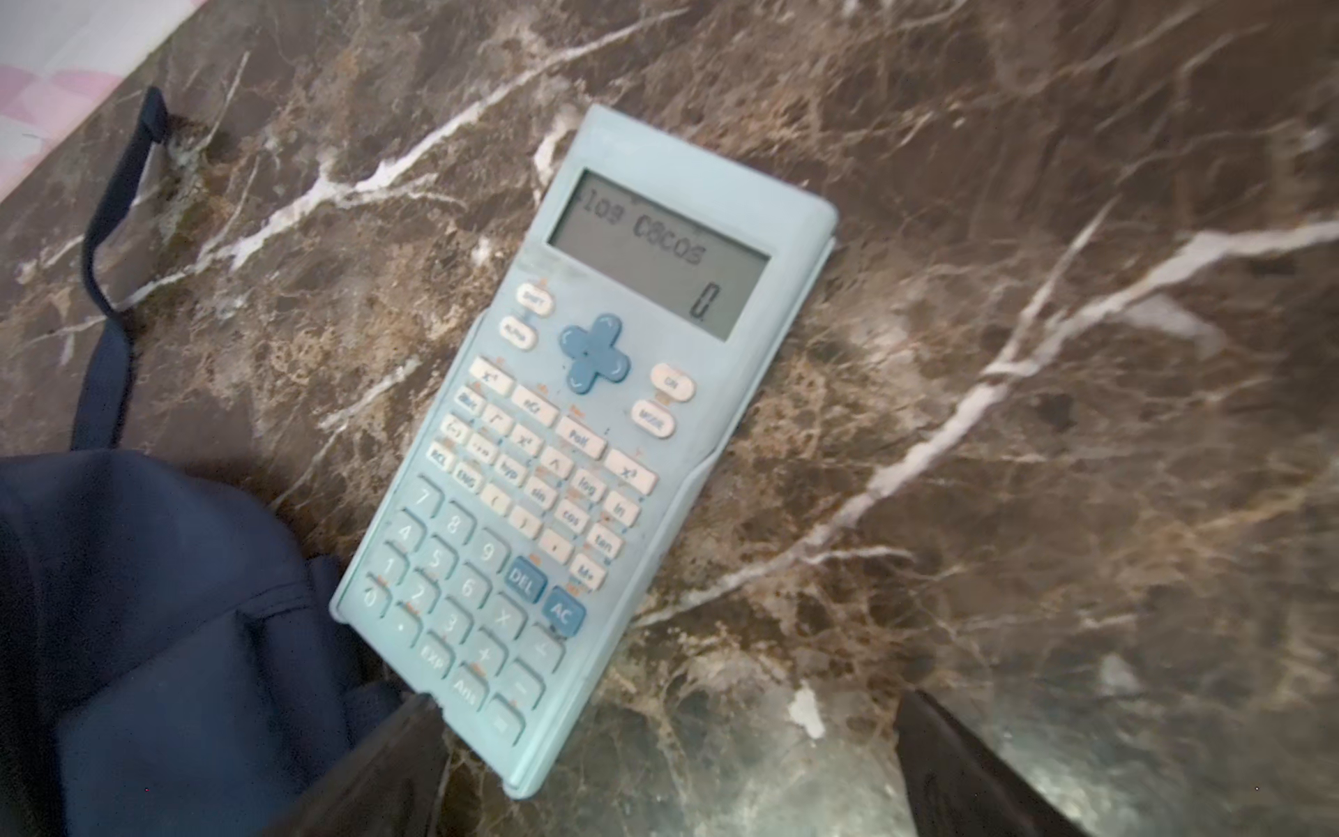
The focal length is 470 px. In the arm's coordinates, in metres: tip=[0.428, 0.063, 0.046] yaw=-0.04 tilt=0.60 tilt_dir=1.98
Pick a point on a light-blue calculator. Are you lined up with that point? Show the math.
Light-blue calculator: pixel (621, 344)
Where the gripper would land, going straight down: (698, 623)
Gap right in the picture ≈ -0.019 m
Gap up in the picture ≈ 0.071 m
Picture right, in the arm's axes = (cos(yaw), sin(yaw)) = (cos(-0.04), sin(-0.04)) = (0.999, -0.040)
Picture up, in the arm's axes = (-sin(yaw), cos(yaw)) = (0.040, 0.999)
Move = gap right × picture right + gap up × picture up = -0.019 × (0.999, -0.040) + 0.071 × (0.040, 0.999) = (-0.016, 0.072) m
Goal = tip + move = (0.428, 0.063) + (-0.016, 0.072) = (0.412, 0.135) m
Length of the move = √((-0.016)² + 0.072²) = 0.074 m
Lined up (within 0.02 m)? 0.074 ≥ 0.02, so no
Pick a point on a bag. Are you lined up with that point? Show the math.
Bag: pixel (183, 699)
Where the gripper would land, going straight down: (698, 623)
Gap right in the picture ≈ -0.120 m
Gap up in the picture ≈ -0.013 m
Picture right, in the arm's axes = (cos(yaw), sin(yaw)) = (cos(-0.04), sin(-0.04)) = (0.999, -0.040)
Picture up, in the arm's axes = (-sin(yaw), cos(yaw)) = (0.040, 0.999)
Move = gap right × picture right + gap up × picture up = -0.120 × (0.999, -0.040) + (-0.013) × (0.040, 0.999) = (-0.120, -0.008) m
Goal = tip + move = (0.428, 0.063) + (-0.120, -0.008) = (0.308, 0.055) m
Length of the move = √((-0.120)² + (-0.008)²) = 0.120 m
Lined up (within 0.02 m)? 0.120 ≥ 0.02, so no
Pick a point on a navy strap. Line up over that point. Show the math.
Navy strap: pixel (109, 376)
Where the gripper would land, going straight down: (698, 623)
Gap right in the picture ≈ -0.250 m
Gap up in the picture ≈ 0.074 m
Picture right, in the arm's axes = (cos(yaw), sin(yaw)) = (cos(-0.04), sin(-0.04)) = (0.999, -0.040)
Picture up, in the arm's axes = (-sin(yaw), cos(yaw)) = (0.040, 0.999)
Move = gap right × picture right + gap up × picture up = -0.250 × (0.999, -0.040) + 0.074 × (0.040, 0.999) = (-0.247, 0.084) m
Goal = tip + move = (0.428, 0.063) + (-0.247, 0.084) = (0.181, 0.147) m
Length of the move = √((-0.247)² + 0.084²) = 0.261 m
Lined up already (within 0.02 m)? 0.261 ≥ 0.02, so no
